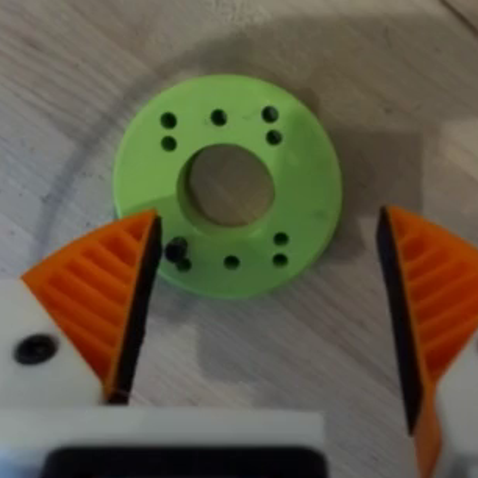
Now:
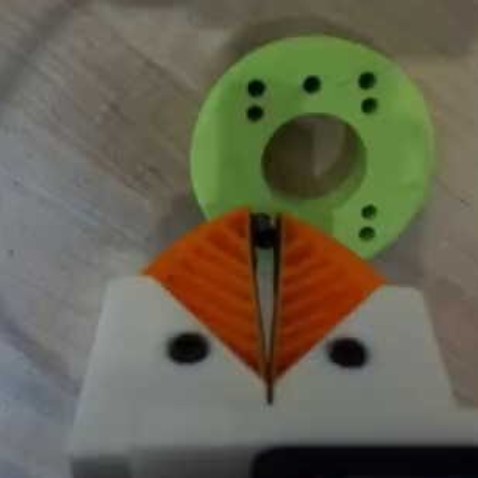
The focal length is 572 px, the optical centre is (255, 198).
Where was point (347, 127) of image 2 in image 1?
moved
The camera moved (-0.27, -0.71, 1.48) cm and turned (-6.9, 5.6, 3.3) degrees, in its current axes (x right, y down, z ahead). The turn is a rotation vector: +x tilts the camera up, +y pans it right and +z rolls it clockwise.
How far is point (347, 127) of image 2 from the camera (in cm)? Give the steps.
In image 1: it moved, so can't triangulate
Depth ~ 21.5 cm
